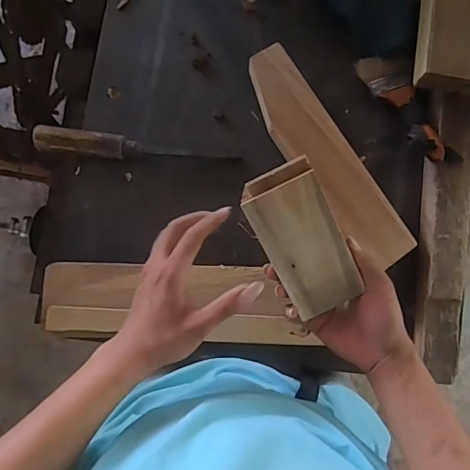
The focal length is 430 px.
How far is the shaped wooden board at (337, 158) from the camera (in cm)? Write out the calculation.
Opposite edges: (251, 57), (394, 262)
Real size ≈ 33.5 cm
Apparent size = √((394 − 251)² + (262 − 57)²) = 250 px
Distance from the camera = focal length × real size / apparent size = 430 × 33.5 / 250 = 57.6 cm
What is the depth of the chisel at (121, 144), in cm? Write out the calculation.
Opposite edges: (31, 136), (235, 158)
Real size ≈ 26.8 cm
Apparent size = √((235 − 31)² + (158 − 136)²) = 205 px
Distance from the camera = focal length × real size / apparent size = 430 × 26.8 / 205 = 56.2 cm
